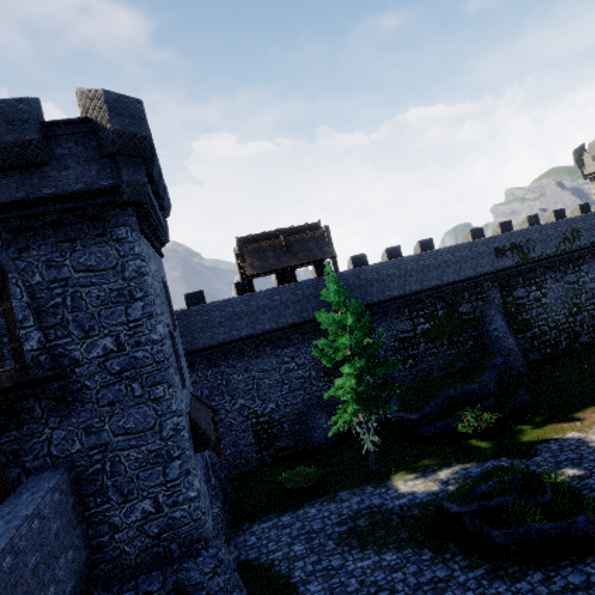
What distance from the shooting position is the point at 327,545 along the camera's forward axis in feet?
59.2

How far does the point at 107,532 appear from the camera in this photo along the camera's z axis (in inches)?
552

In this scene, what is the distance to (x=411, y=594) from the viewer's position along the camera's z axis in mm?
14075

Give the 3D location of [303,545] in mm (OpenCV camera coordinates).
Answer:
(339, 9754, 18462)

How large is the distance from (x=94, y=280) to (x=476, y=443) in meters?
19.0

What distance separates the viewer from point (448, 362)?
28019mm

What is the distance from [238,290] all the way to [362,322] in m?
12.9

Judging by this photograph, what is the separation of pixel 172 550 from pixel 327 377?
1681 cm

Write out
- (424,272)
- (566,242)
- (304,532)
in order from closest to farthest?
(304,532) → (424,272) → (566,242)

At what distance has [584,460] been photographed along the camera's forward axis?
18.3 meters

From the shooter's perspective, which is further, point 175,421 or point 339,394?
point 339,394

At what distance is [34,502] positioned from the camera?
11.0 m

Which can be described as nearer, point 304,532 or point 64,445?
point 64,445

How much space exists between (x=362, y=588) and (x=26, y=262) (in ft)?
47.2

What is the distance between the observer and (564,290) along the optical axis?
3402cm

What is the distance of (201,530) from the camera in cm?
1461

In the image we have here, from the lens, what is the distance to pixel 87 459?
1392cm

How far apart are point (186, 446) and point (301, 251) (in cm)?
1772

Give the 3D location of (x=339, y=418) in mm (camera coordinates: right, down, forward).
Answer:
(2231, 5996, 22766)

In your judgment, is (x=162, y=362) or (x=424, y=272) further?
(x=424, y=272)

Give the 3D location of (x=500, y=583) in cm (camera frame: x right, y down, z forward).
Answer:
(606, 843, 1330)

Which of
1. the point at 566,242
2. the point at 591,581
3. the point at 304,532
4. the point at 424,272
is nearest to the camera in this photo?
the point at 591,581

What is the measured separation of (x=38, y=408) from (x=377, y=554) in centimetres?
1221
